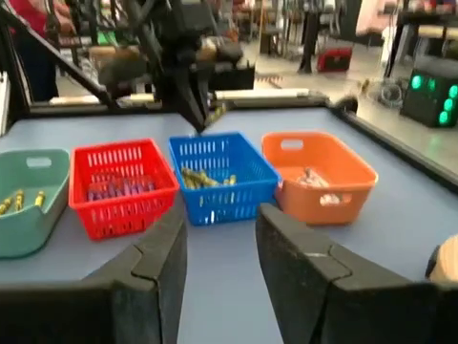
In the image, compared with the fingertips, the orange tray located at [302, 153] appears higher.
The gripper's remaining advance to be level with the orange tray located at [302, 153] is 0.348 meters.
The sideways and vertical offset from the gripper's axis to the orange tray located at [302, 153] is 0.155 meters to the right and 0.080 meters down.
